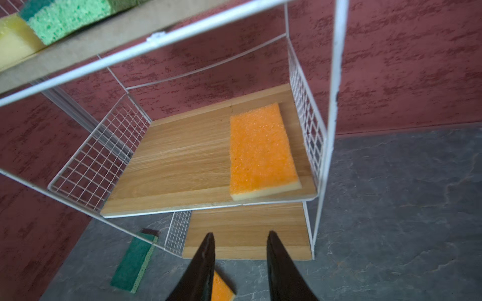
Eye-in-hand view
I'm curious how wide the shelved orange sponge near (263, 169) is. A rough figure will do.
Just about 67 mm.
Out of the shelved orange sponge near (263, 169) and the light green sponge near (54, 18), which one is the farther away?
The shelved orange sponge is the farther one.
